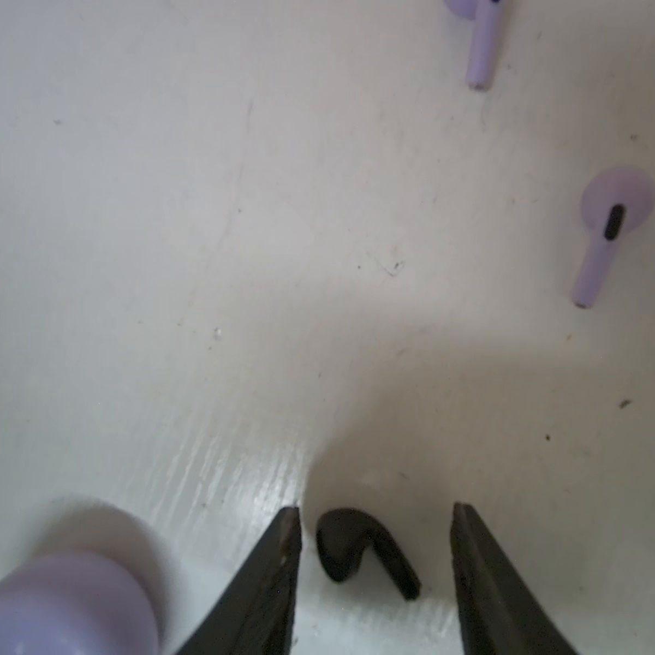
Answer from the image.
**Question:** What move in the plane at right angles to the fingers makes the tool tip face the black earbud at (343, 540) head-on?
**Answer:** 0.8 cm to the left and 0.8 cm down, roughly.

